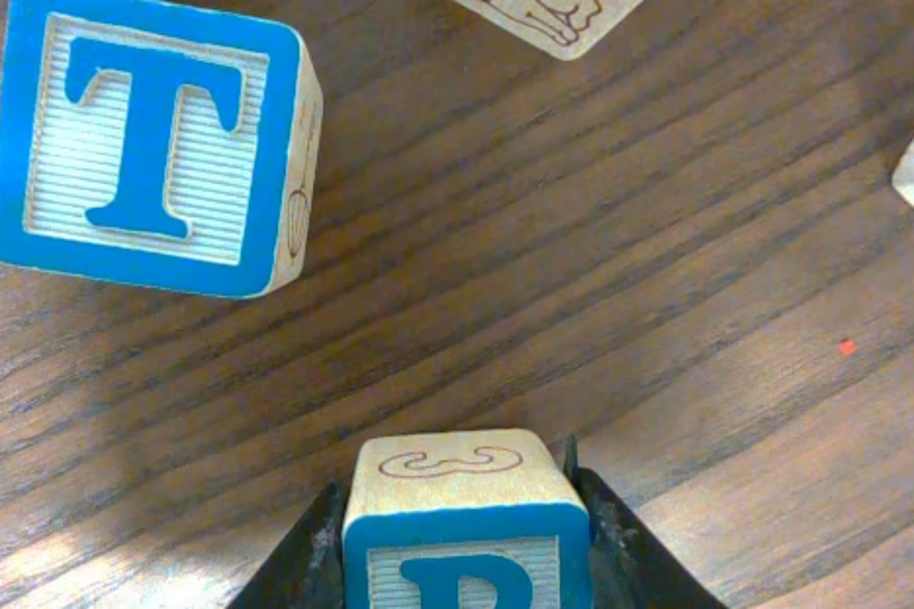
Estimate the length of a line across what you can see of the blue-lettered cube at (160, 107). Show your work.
Physical size ~ 2.9 cm
Opposite edges: (136, 285), (174, 7)
Size in pixels = sqrt((174 - 136)**2 + (285 - 7)**2) = 281 px
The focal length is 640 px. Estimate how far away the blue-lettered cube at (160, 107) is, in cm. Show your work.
Depth = focal length * physical size / size in pixels = 640 * 2.9 / 281 = 6.6 cm
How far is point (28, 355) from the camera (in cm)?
9.6
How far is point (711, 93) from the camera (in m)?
0.105
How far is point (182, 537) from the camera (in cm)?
10.1
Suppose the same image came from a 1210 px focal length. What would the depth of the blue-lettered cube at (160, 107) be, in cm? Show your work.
Depth = focal length * physical size / size in pixels = 1210 * 2.9 / 281 = 12.5 cm
